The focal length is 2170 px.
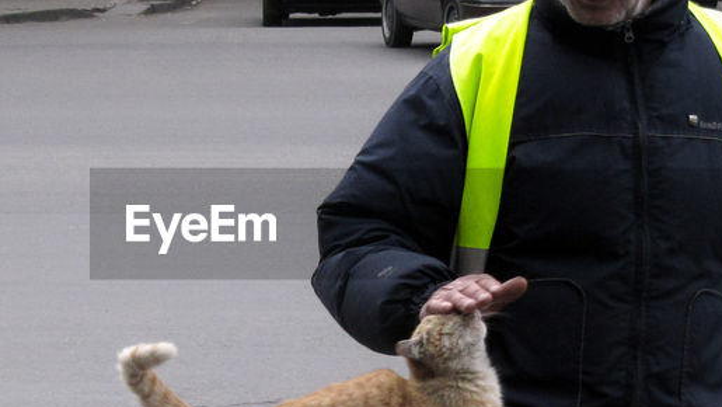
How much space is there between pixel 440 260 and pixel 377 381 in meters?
0.21

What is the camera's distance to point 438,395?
3203mm

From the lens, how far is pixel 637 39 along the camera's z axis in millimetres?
3257

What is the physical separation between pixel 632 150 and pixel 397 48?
19.2 m

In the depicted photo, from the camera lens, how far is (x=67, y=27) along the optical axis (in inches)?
994

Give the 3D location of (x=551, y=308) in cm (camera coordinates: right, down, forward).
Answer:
(29, 16, 325)

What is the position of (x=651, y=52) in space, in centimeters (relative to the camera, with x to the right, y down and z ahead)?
(44, -23, 327)

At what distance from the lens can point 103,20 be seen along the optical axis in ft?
87.3

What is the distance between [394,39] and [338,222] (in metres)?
19.3

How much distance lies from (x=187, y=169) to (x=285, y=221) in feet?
5.82

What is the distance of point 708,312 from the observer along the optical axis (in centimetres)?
330

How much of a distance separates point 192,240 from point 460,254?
795 cm

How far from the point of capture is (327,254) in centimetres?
337

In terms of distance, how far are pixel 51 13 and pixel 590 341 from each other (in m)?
24.5

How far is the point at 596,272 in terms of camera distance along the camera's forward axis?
325cm

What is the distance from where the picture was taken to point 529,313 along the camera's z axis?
3.27 m

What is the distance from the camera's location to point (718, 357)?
3.32m

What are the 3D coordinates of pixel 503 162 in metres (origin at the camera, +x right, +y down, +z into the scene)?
(0.21, -0.06, 3.25)
